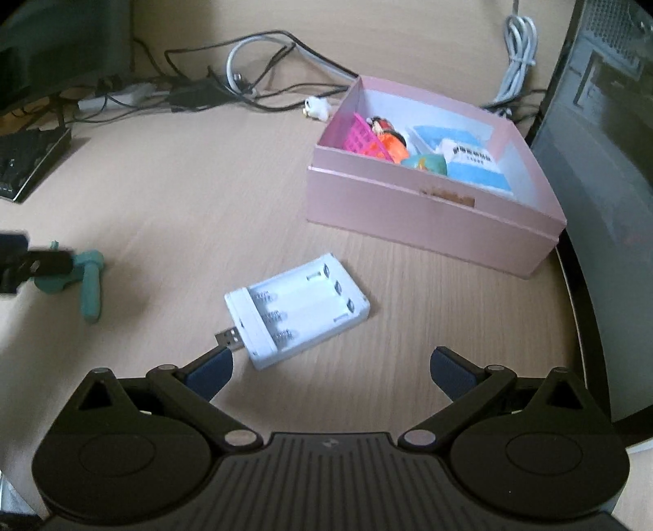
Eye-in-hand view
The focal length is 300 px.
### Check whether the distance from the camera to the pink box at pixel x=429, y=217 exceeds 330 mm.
no

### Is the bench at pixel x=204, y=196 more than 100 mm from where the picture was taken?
yes

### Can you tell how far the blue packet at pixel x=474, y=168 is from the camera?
roughly 246 mm

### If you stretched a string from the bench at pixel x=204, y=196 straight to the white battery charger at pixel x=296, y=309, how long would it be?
roughly 143 mm

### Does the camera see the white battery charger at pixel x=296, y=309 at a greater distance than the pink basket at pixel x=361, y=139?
no

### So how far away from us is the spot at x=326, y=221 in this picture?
roughly 233 mm

